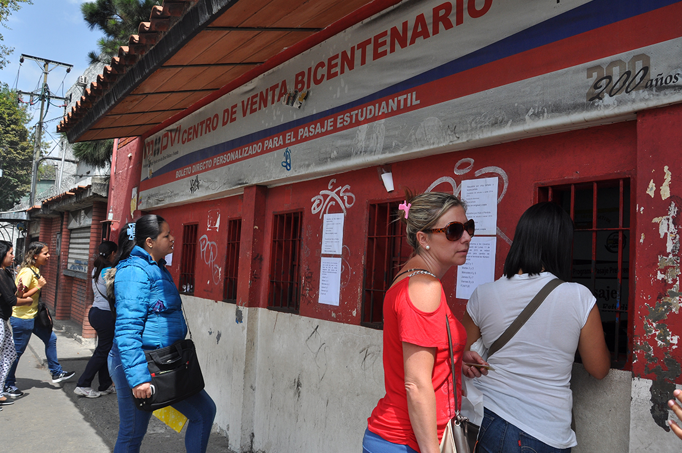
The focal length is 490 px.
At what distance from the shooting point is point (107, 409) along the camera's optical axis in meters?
6.13

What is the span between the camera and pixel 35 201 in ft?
93.8

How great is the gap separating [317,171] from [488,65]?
1866 millimetres

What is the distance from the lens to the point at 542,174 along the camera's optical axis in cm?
276

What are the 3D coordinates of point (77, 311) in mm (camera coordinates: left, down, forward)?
(7166, 2309, 13413)

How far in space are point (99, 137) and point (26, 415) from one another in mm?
4378

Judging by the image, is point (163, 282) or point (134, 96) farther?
point (134, 96)

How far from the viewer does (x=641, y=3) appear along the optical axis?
2.25 meters

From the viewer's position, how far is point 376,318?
153 inches

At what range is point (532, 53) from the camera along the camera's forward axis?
8.82ft

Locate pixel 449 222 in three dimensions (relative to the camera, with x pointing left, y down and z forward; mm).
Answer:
(-446, -16, 2035)

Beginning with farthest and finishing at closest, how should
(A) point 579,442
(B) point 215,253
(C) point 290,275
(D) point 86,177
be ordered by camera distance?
1. (D) point 86,177
2. (B) point 215,253
3. (C) point 290,275
4. (A) point 579,442

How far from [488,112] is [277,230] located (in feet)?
9.53

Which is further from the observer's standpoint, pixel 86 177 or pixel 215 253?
pixel 86 177

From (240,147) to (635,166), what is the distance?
13.9 ft

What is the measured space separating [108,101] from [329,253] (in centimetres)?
372

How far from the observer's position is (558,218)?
7.19ft

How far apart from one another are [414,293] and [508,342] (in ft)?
1.96

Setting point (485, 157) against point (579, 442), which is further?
point (485, 157)

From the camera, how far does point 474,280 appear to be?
3.05 metres

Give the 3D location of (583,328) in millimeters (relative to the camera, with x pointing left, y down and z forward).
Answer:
(-1007, 422, 2048)

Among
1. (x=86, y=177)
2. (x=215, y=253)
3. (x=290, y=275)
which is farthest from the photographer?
(x=86, y=177)

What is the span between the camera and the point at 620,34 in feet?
7.58
